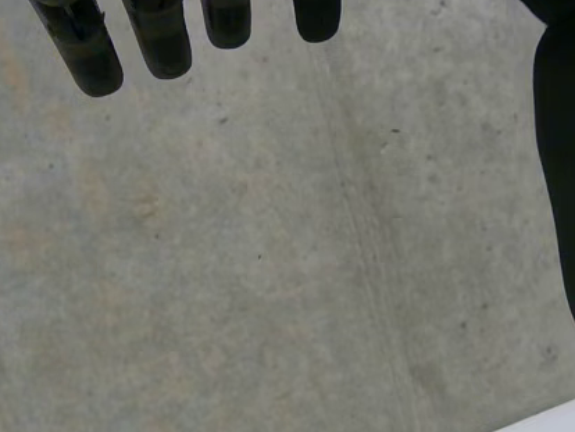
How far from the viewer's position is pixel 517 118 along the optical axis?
2.391 ft

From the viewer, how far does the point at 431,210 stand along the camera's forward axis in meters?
0.708

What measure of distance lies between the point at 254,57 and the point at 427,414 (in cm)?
50.9

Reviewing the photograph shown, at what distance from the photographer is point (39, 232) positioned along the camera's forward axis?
647mm

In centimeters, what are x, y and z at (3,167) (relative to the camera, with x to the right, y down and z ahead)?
(-31.8, -5.4, 64.5)

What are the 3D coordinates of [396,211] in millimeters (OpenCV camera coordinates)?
(142, -5, 701)

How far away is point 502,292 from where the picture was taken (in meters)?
0.715

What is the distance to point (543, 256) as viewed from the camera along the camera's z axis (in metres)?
0.725

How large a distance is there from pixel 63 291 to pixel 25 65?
259 mm

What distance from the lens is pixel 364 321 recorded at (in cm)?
69.0

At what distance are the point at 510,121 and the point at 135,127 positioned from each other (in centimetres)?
48.7

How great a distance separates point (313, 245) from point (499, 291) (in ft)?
0.869

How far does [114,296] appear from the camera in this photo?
0.653m

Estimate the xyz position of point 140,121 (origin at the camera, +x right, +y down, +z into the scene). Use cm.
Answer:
(-17.1, -11.0, 66.6)

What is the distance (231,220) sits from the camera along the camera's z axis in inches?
26.53

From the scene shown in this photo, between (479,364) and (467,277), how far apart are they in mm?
121

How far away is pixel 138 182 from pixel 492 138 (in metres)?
0.461

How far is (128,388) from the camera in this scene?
65.1 centimetres
